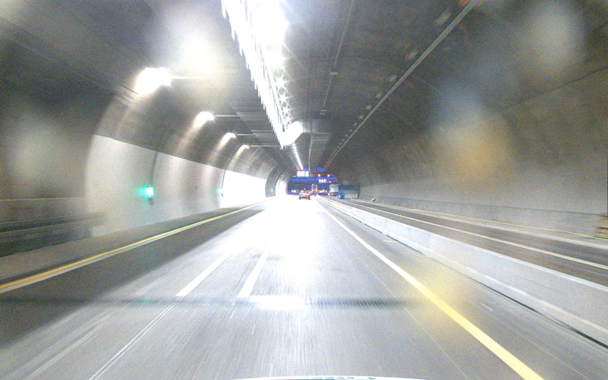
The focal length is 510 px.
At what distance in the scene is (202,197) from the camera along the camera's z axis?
3331cm

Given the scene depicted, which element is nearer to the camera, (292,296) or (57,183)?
(292,296)

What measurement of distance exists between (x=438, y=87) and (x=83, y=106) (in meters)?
17.8

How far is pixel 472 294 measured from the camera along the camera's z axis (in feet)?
25.4

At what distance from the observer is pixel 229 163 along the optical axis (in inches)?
1651

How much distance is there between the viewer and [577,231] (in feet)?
61.4

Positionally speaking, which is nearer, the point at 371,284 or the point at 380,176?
the point at 371,284

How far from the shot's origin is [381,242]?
15.7 m

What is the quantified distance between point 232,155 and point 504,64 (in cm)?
2579

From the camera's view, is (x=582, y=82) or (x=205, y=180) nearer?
(x=582, y=82)

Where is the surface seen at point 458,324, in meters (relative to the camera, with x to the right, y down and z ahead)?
(1.80, 1.58, 6.18)

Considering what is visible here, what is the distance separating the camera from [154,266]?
34.7ft

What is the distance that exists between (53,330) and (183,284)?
9.19 ft

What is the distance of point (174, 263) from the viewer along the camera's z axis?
35.7ft

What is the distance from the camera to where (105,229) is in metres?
16.3

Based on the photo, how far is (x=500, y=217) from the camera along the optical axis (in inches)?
1024

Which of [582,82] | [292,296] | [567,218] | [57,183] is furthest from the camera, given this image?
[567,218]

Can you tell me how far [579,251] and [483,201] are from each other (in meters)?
15.6

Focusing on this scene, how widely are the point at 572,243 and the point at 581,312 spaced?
11366 millimetres

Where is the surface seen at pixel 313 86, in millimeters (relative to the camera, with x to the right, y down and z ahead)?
(323, -6277, 33590)

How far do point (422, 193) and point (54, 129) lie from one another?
33.5 m

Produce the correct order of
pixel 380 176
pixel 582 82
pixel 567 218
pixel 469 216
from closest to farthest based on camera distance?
1. pixel 582 82
2. pixel 567 218
3. pixel 469 216
4. pixel 380 176

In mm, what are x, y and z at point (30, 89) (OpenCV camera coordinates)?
(-7556, -2508, 13862)
